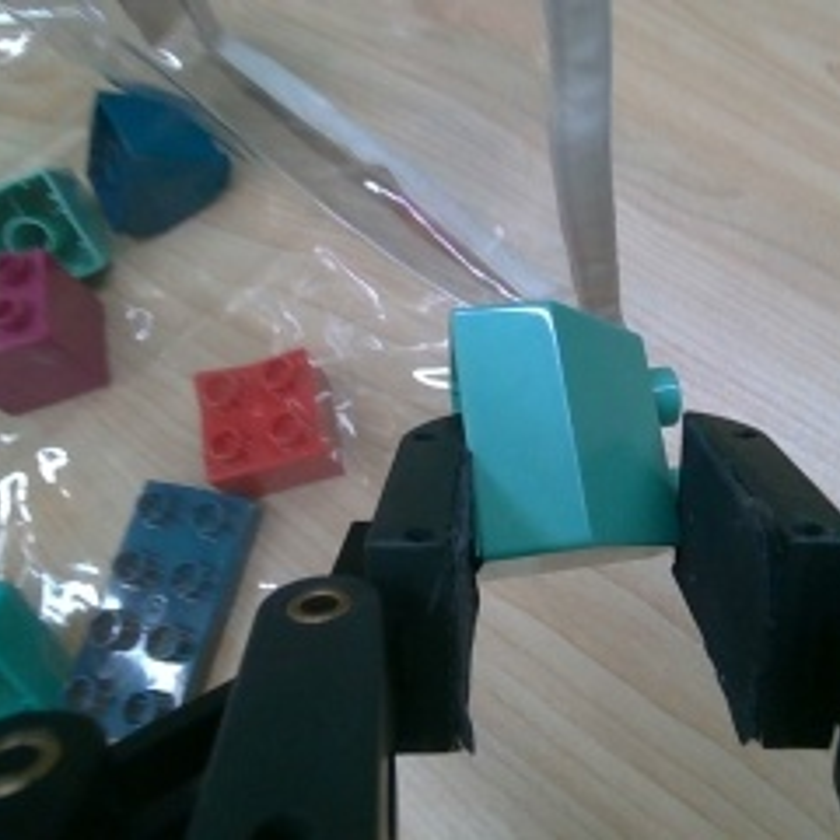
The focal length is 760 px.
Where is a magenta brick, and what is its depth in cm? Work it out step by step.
Position in the image: (43, 323)
Edge pixels: (43, 253), (43, 404)
Size in the image = 404 − 253 = 151 px
Real size ≈ 4.4 cm
Depth = focal length × real size ÷ size in the image = 760 × 4.4 ÷ 151 = 22.1 cm
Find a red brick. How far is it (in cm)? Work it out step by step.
Position in the image: (264, 421)
Edge pixels: (201, 441), (340, 407)
Size in the image = √((340 − 201)² + (441 − 407)²) = 143 px
Real size ≈ 3.8 cm
Depth = focal length × real size ÷ size in the image = 760 × 3.8 ÷ 143 = 20.2 cm
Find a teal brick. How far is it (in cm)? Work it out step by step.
Position in the image: (561, 435)
Edge pixels: (560, 307), (577, 555)
Size in the image = √((577 − 560)² + (555 − 307)²) = 249 px
Real size ≈ 3.0 cm
Depth = focal length × real size ÷ size in the image = 760 × 3.0 ÷ 249 = 9.2 cm
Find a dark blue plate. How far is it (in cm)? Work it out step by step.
Position in the image: (169, 579)
Edge pixels: (105, 590), (223, 635)
Size in the image = √((223 − 105)² + (635 − 590)²) = 126 px
Real size ≈ 3.2 cm
Depth = focal length × real size ÷ size in the image = 760 × 3.2 ÷ 126 = 19.3 cm
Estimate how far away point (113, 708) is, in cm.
18.3
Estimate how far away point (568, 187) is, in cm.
14.3
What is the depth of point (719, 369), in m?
0.214
